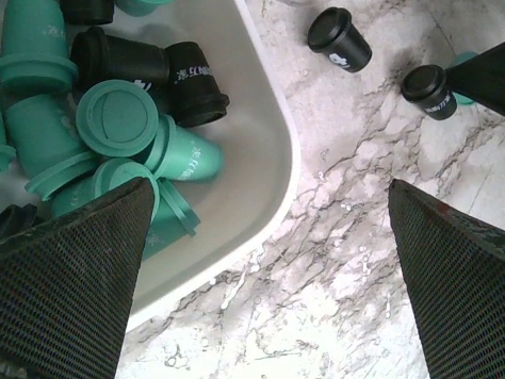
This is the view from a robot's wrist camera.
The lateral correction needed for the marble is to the right.
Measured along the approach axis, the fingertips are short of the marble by 0.5cm.
